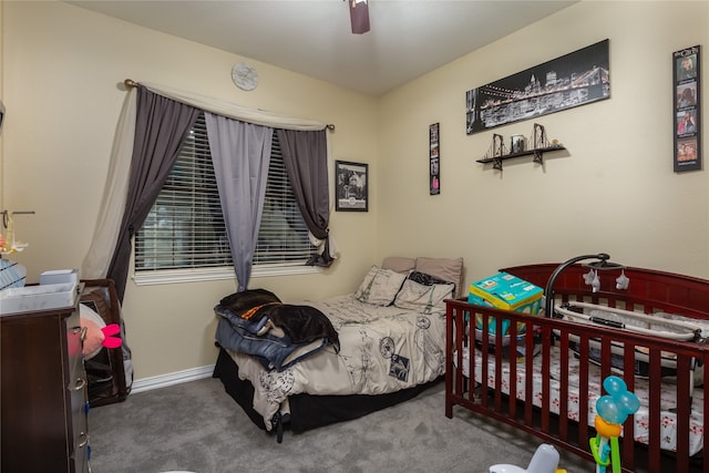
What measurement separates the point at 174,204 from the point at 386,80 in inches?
90.7

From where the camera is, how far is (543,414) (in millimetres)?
1749

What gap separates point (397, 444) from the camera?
1.94m

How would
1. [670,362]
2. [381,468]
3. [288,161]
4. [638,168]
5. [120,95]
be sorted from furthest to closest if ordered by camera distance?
[288,161], [120,95], [638,168], [381,468], [670,362]

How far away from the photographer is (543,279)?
8.18 feet

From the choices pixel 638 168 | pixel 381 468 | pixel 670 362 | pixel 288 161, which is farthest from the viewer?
pixel 288 161

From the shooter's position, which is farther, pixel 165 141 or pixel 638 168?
pixel 165 141

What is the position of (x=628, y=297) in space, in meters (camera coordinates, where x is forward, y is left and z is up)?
(2.07, -1.60, -0.36)

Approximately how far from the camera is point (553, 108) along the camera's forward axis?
8.13 feet

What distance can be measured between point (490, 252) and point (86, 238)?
3.01 m

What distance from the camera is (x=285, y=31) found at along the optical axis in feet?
8.82

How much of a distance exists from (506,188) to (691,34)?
4.21 feet

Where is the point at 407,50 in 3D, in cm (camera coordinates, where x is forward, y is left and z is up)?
(295, -44, 155)

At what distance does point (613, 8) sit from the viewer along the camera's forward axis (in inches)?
86.0

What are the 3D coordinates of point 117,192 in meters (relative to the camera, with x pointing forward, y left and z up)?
(2.51, 1.68, 0.31)

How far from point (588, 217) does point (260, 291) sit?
247 cm

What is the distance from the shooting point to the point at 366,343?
227 centimetres

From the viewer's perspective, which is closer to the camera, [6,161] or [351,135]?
[6,161]

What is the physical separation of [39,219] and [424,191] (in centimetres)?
299

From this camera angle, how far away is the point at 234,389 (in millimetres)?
2477

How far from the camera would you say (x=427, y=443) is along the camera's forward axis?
76.6 inches

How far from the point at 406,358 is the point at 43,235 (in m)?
2.55
